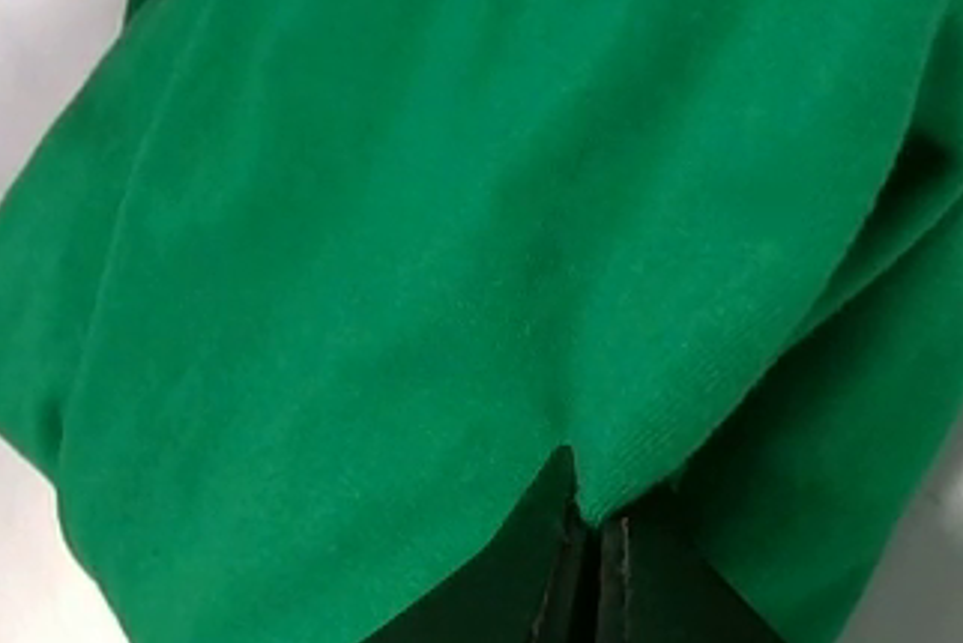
Query: Relative to my fingertips, how far to the side is the green t-shirt located at x=629, y=64? Answer in mm. Answer in JSON. Count left as positive.
Result: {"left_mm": -3}
Query: After going 18 millimeters forward, am I still short of the green t-shirt located at x=629, y=64? Answer in JSON.
Result: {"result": true}
